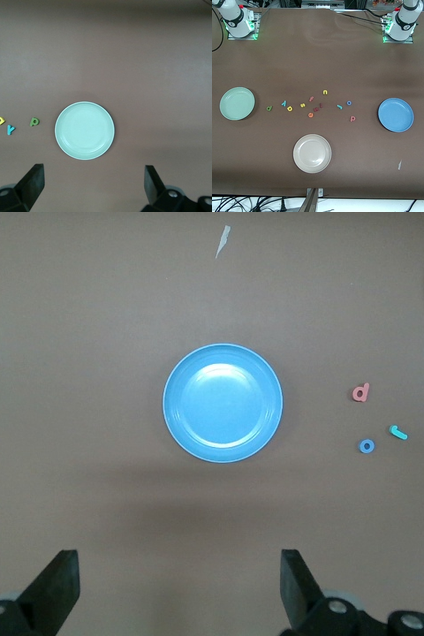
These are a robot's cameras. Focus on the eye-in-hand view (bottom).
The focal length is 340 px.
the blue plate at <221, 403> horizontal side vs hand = right
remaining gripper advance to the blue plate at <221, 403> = 427 millimetres
